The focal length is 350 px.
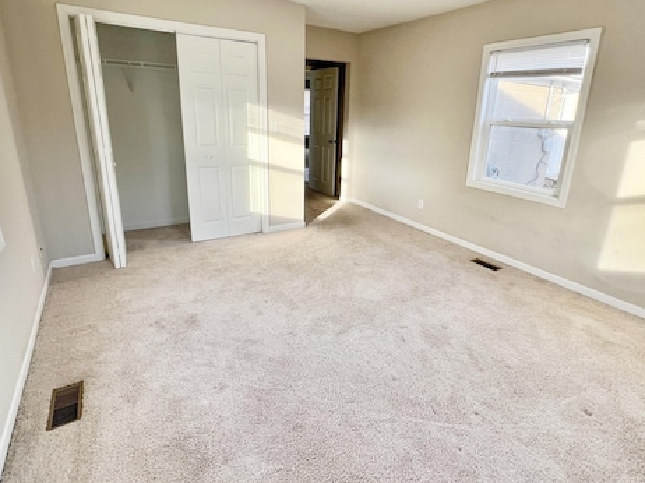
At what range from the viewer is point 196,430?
1713 mm

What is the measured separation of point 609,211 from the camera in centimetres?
261

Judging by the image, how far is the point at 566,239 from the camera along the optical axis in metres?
2.92

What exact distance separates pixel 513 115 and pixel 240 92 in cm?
272

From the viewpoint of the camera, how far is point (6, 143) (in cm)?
227

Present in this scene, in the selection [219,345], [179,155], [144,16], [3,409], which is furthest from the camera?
[179,155]

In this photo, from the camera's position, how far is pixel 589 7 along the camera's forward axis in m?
2.42

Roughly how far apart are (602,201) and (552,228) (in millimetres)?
457

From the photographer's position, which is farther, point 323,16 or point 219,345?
point 323,16

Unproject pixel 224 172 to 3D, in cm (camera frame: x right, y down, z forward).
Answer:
(-104, -76, 378)

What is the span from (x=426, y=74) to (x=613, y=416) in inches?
140

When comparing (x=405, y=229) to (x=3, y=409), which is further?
(x=405, y=229)

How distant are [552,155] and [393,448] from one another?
2748 millimetres

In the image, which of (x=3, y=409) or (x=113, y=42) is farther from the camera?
(x=113, y=42)

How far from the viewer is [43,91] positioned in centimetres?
282

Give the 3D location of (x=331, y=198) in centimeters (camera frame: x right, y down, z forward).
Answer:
(18, -75, 584)

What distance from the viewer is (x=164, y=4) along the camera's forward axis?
2.98 meters

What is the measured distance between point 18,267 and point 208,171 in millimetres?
1846

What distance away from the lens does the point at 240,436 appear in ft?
5.52

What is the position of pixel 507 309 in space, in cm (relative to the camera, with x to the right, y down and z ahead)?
(142, 50, 266)

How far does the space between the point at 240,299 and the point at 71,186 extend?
181 centimetres

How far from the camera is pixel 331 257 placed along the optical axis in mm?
3542

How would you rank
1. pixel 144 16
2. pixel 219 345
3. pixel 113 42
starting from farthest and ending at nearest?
pixel 113 42 > pixel 144 16 > pixel 219 345
